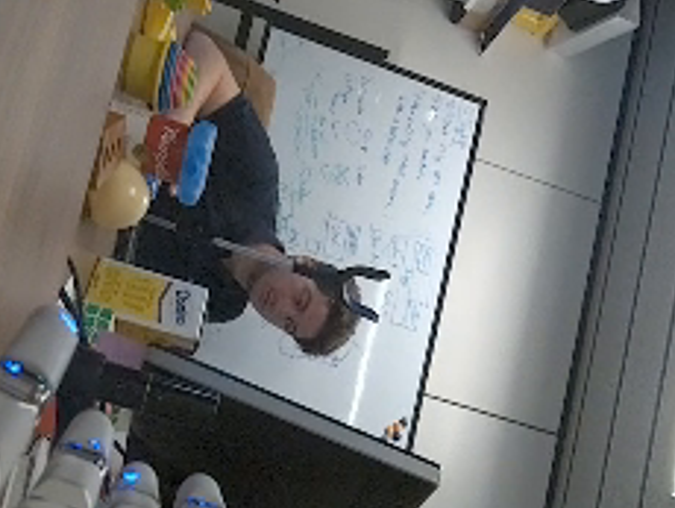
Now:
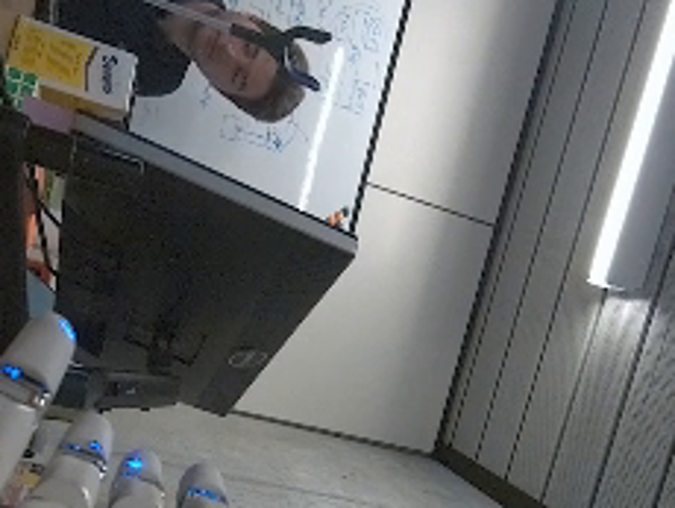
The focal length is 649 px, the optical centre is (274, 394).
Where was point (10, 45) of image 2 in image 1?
[89, 284]
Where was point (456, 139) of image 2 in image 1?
[510, 351]
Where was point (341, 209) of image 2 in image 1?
[399, 420]
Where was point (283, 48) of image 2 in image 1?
[339, 284]
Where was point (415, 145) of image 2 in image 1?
[471, 358]
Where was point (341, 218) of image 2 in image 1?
[399, 429]
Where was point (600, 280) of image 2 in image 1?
out of view
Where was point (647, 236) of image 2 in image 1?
out of view
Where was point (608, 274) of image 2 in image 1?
out of view
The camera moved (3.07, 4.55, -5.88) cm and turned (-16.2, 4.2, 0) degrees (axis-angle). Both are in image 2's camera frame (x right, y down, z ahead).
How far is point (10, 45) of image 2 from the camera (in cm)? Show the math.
Match in image 1: (89, 284)
Lens distortion: small, but non-square pixels can throw off triangulation
Depth by eye ≈ 85.6 cm
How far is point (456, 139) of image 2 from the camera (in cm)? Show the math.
Match in image 1: (510, 351)
Lens distortion: small, but non-square pixels can throw off triangulation
Depth by eye ≈ 237.4 cm
